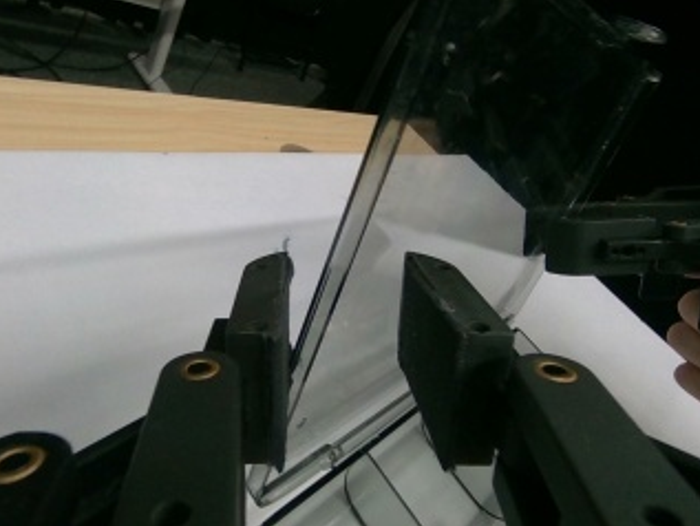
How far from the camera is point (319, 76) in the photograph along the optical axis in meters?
2.514

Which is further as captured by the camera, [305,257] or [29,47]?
[29,47]

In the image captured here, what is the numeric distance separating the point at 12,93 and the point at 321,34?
7.617 ft

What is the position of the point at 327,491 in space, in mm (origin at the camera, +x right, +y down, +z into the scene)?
(-9, 87, 181)

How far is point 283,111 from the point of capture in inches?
17.81

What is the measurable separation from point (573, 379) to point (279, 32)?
96.40 inches

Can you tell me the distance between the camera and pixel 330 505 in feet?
0.586

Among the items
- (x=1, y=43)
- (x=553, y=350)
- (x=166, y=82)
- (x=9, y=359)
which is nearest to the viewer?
(x=9, y=359)

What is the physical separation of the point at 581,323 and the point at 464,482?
0.802 feet

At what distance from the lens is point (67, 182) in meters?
0.216

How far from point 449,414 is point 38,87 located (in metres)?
0.325

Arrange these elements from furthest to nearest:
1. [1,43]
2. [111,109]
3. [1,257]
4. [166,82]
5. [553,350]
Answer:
1. [166,82]
2. [1,43]
3. [553,350]
4. [111,109]
5. [1,257]

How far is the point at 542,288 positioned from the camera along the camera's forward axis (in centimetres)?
42.2

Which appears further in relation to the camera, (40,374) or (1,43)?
(1,43)

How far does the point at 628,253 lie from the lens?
0.206m

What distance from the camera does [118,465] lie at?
0.060 meters

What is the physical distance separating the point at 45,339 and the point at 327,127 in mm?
367

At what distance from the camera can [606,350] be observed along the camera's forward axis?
406mm

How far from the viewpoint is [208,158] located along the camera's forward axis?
11.54 inches

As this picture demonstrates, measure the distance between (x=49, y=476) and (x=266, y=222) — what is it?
9.25 inches

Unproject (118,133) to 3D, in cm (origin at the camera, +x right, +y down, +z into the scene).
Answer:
(-15.0, -8.4, 29.7)

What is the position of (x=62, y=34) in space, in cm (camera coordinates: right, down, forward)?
(-97.9, -78.2, 154.0)

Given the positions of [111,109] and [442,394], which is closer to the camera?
[442,394]
